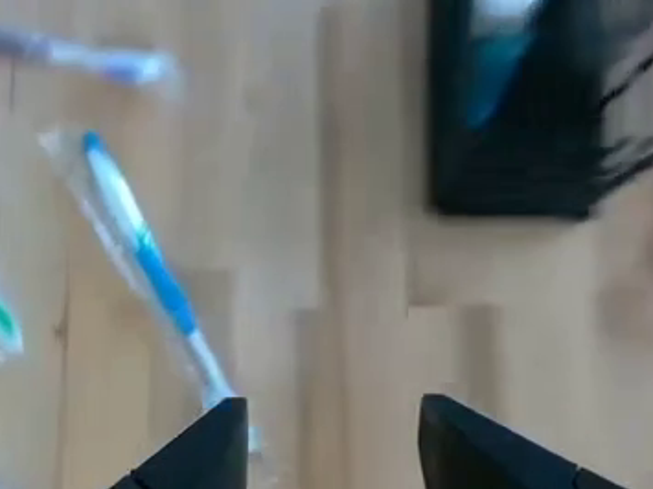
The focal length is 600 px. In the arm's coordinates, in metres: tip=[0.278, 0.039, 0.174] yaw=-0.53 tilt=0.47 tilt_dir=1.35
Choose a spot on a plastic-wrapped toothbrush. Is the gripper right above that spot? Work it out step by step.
Plastic-wrapped toothbrush: at (137, 67)
Going straight down, the gripper lands at: (367, 397)
Gap right in the picture ≈ -0.116 m
Gap up in the picture ≈ 0.168 m
Picture right, in the arm's axes = (cos(yaw), sin(yaw)) = (cos(-0.53), sin(-0.53)) = (0.863, -0.506)
Picture up, in the arm's axes = (-sin(yaw), cos(yaw)) = (0.506, 0.863)
Move = gap right × picture right + gap up × picture up = -0.116 × (0.863, -0.506) + 0.168 × (0.506, 0.863) = (-0.015, 0.204) m
New position = tip + move = (0.278, 0.039) + (-0.015, 0.204) = (0.263, 0.243) m
Distance to move = √((-0.015)² + 0.204²) = 0.205 m
Lined up (within 0.02 m)? 0.205 ≥ 0.02, so no
